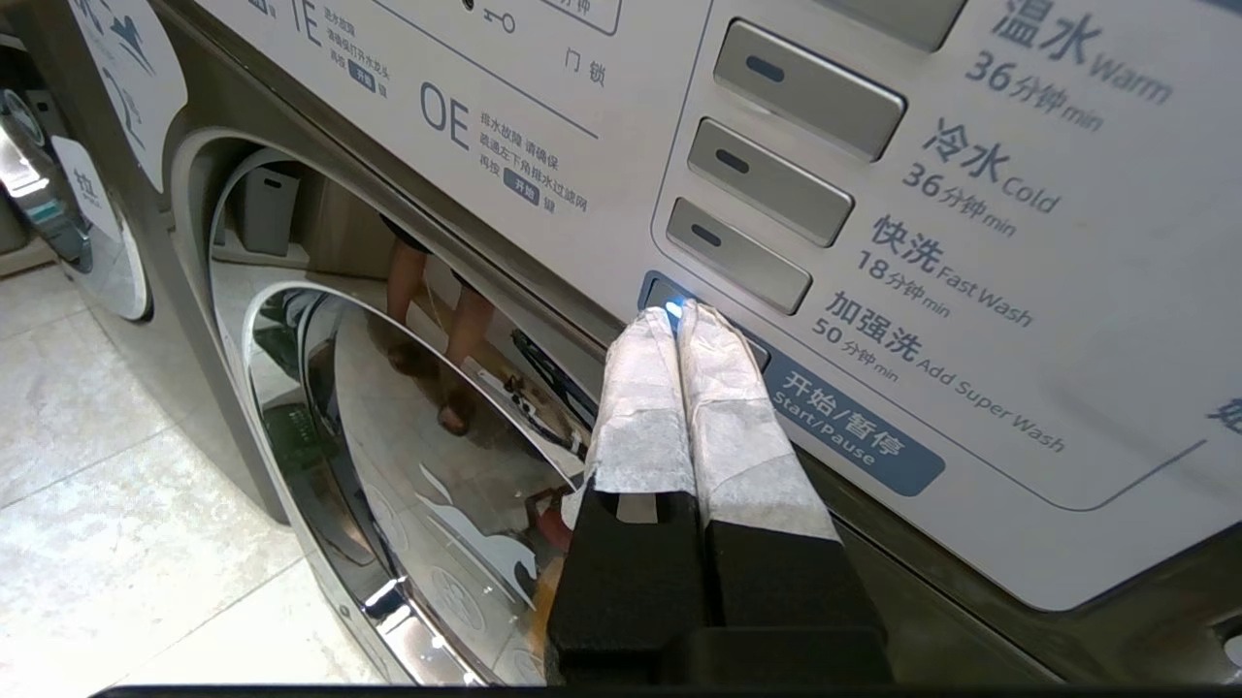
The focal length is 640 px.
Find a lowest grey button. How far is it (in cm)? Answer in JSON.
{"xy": [735, 255], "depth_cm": 12.0}
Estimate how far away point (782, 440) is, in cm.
9.3
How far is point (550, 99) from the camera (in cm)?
12.7
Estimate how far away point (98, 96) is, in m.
0.49
